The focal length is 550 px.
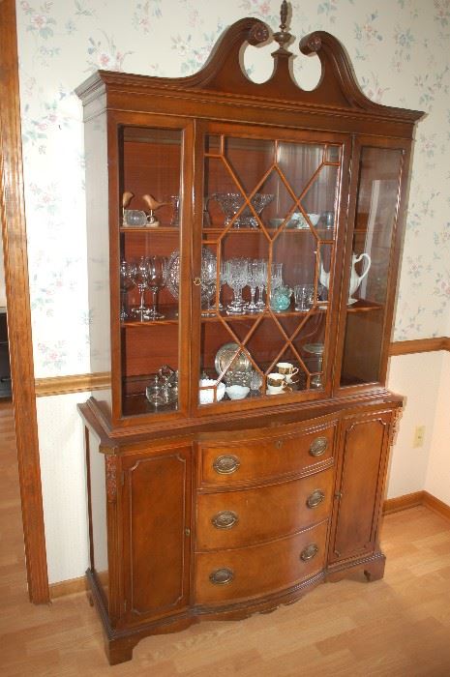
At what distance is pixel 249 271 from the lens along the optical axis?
192cm

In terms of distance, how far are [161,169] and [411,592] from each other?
1988 mm

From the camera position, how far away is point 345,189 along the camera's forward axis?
1.90 m

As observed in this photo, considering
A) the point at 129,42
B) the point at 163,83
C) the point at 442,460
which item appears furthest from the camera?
the point at 442,460

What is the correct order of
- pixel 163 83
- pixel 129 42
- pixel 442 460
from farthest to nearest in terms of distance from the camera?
pixel 442 460 → pixel 129 42 → pixel 163 83

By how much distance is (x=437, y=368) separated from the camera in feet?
9.26

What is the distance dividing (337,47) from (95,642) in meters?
2.25

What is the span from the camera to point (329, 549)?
2229 mm

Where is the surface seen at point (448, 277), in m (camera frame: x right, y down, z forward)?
(1.11, -0.30, 2.72)

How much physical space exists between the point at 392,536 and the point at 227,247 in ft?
5.82

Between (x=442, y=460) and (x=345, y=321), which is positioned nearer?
(x=345, y=321)

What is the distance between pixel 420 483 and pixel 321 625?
1146 millimetres

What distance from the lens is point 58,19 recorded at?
1.74 m

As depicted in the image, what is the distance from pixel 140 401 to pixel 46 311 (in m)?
0.47

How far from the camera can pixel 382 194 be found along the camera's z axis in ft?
6.71

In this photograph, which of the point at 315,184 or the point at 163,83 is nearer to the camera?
the point at 163,83

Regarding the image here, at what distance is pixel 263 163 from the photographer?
5.87 ft

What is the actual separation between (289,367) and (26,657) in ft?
4.58

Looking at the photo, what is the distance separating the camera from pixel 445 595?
2322 mm

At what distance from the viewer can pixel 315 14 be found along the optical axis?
2102mm

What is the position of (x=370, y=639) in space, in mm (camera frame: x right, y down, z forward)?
(549, 1140, 2078)

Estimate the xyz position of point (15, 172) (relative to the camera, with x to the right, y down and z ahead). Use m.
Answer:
(-0.68, -0.54, 1.78)
